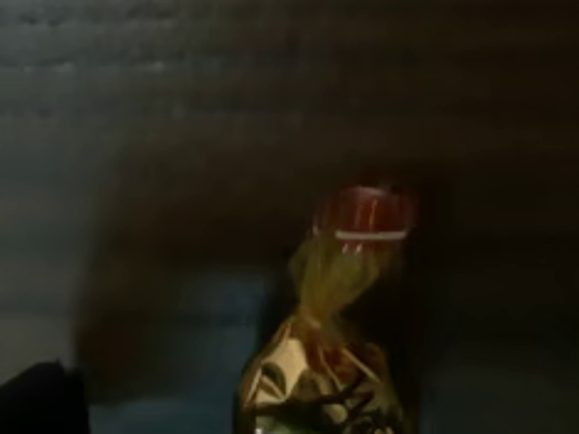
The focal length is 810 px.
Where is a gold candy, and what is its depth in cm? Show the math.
Pixel: (321, 427)
Edges: (244, 374), (387, 373)
Size in the image = √((387 - 244)² + (374 - 373)²) = 143 px
Actual size ≈ 1.6 cm
Depth = focal length · actual size / size in the image = 810 · 1.6 / 143 = 9.1 cm
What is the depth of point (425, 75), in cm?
8.5
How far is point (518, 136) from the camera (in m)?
0.087
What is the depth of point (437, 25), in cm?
8.3
